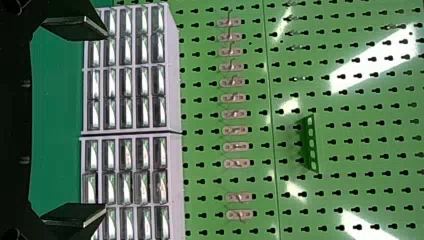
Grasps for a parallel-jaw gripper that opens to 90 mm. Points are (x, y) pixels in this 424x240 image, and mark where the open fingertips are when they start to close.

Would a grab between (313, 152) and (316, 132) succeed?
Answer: No

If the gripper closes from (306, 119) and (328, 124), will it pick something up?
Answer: No

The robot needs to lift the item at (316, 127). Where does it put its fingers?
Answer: [[301, 136], [327, 137]]

